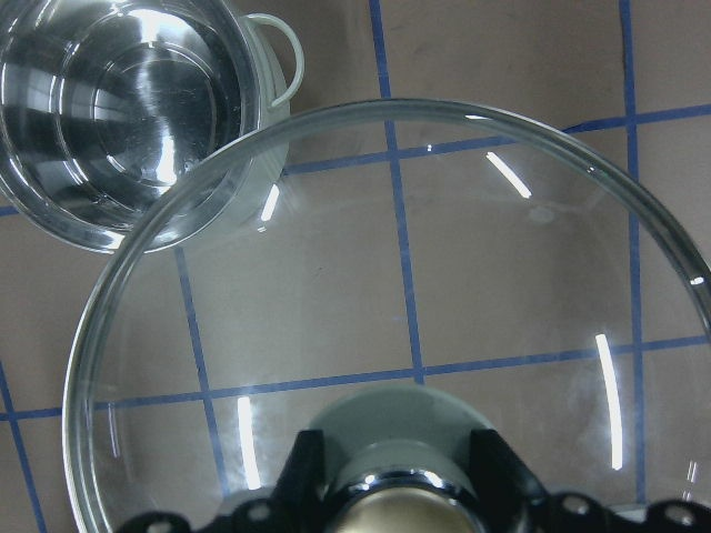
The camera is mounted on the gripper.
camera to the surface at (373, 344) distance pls The surface at (373, 344) sits about 56.3 cm away.
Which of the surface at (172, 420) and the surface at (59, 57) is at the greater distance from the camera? The farther one is the surface at (172, 420).
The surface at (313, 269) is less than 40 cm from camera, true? No.
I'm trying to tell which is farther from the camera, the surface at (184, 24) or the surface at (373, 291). The surface at (373, 291) is farther.
